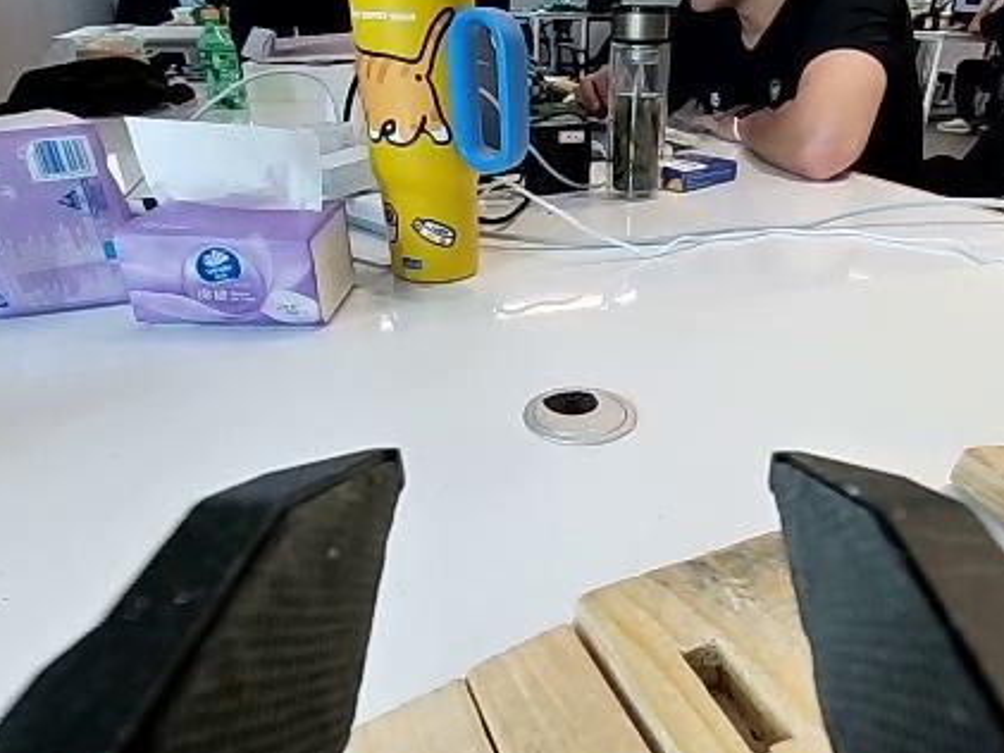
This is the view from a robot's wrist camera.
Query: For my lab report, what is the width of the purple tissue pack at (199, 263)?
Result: In reality, the purple tissue pack at (199, 263) is 2.9 in wide.
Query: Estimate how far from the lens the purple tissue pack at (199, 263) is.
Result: The image puts the purple tissue pack at (199, 263) at a depth of 17.5 in.
